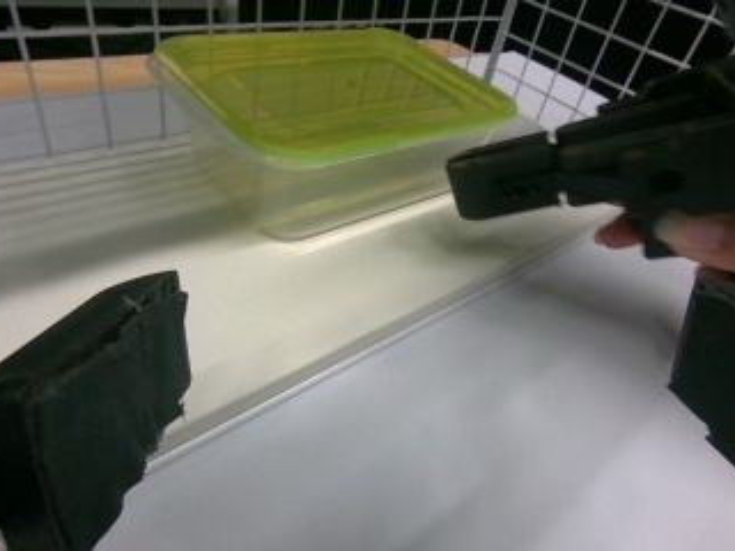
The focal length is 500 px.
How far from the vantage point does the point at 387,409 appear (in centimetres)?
18.1

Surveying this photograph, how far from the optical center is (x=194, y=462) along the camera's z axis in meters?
0.154

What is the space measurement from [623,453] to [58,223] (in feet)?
0.769

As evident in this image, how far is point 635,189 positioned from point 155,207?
0.186 metres

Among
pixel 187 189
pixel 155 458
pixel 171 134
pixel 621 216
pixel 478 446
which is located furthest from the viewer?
pixel 171 134

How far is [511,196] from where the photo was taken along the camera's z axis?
189 mm

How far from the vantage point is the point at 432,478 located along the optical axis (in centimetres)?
16.4

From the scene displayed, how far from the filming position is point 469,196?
193mm

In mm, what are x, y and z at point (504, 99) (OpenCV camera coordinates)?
(69, -88, 248)

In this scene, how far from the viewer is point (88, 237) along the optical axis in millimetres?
194

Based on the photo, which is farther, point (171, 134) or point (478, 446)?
point (171, 134)

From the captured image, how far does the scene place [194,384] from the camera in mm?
157

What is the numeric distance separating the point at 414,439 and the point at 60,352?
0.133 meters

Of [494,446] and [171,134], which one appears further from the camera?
[171,134]

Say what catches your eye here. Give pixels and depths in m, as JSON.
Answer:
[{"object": "green lid", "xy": [327, 86], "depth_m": 0.287}]

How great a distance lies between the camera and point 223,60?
247 mm

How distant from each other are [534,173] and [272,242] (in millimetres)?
109

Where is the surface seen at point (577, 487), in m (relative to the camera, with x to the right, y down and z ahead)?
(0.074, 0.074, 0.171)
